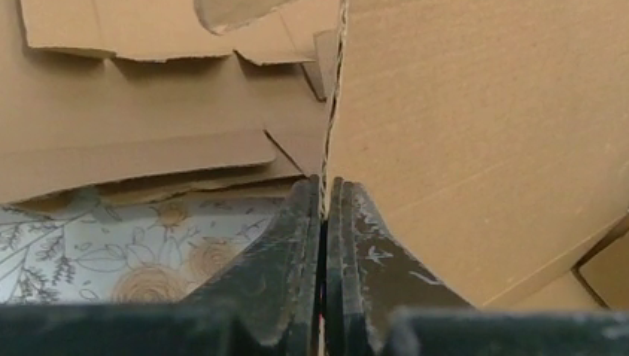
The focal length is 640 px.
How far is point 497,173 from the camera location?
0.712 feet

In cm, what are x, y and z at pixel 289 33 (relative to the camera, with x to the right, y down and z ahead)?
(-1.9, -11.4, 49.8)

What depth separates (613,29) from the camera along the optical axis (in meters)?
0.215

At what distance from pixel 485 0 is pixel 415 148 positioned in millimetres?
44

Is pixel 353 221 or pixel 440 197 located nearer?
pixel 353 221

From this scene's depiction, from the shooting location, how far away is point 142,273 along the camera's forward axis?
0.357m

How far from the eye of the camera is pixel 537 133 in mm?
218

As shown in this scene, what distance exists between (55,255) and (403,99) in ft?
0.824

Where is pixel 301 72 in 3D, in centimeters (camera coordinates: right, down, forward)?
(-0.9, -8.0, 47.6)

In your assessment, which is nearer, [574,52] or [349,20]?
[349,20]

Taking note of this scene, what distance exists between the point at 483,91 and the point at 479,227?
0.204ft

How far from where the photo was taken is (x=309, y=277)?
90mm

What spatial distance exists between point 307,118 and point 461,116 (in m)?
0.271

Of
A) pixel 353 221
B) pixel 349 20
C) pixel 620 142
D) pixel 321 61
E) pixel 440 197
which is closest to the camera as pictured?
pixel 353 221

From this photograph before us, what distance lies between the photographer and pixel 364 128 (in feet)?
0.528

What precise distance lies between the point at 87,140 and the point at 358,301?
346 mm

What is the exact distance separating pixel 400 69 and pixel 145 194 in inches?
9.15

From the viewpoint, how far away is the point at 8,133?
1.244 feet

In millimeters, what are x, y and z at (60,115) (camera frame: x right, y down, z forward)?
(-155, -39, 397)

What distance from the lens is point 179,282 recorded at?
1.183 ft

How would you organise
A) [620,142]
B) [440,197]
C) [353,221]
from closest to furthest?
[353,221]
[440,197]
[620,142]

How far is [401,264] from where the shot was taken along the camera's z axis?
94 millimetres

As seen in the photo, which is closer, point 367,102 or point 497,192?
point 367,102
